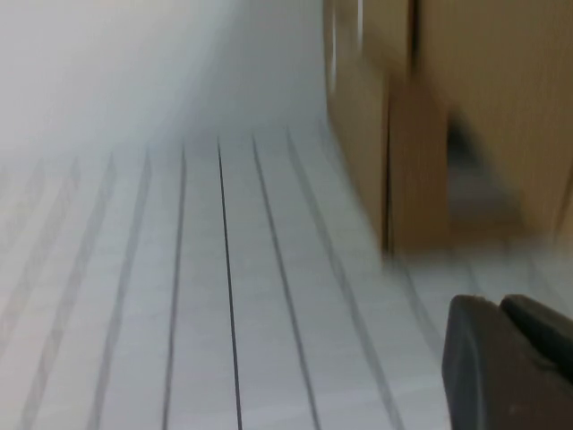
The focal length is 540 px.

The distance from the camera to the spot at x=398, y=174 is 0.415 metres.
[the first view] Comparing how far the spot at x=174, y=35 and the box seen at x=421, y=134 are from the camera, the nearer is the box seen at x=421, y=134.
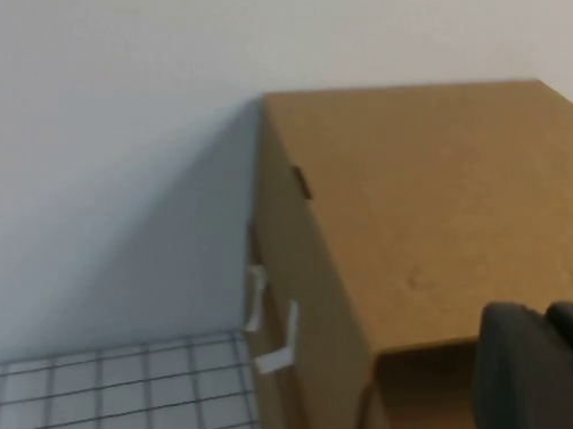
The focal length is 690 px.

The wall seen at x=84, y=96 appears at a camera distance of 0.574 metres.
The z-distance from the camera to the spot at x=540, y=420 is 0.080 metres.
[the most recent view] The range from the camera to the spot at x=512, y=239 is 0.452 metres.
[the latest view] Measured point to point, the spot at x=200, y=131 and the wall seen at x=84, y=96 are 0.103 metres apart.
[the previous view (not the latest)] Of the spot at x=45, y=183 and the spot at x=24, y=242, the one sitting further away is the spot at x=45, y=183.
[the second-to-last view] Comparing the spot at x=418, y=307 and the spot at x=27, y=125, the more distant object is the spot at x=27, y=125.
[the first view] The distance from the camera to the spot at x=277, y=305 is 0.411 metres.
